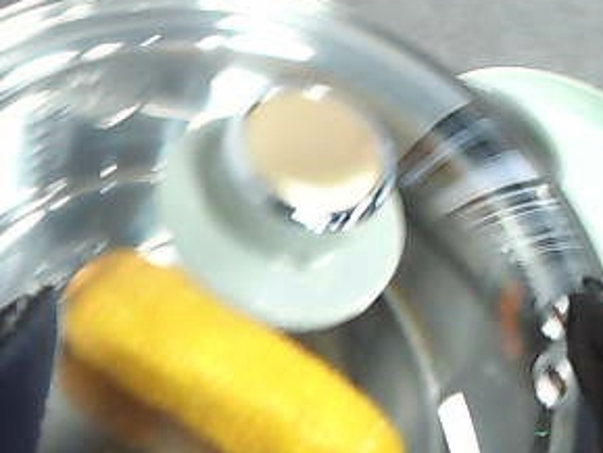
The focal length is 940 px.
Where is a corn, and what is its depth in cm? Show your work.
Position in the image: (238, 380)
Edge pixels: (201, 442), (275, 331)
Span in the image = sqrt((275 - 201)^2 + (442 - 331)^2) = 133 px
Physical span ≈ 3.6 cm
Distance = focal length * physical span / span in the image = 940 * 3.6 / 133 = 25.4 cm
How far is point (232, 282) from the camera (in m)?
0.241
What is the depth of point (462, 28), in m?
0.613
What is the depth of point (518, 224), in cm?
33.8
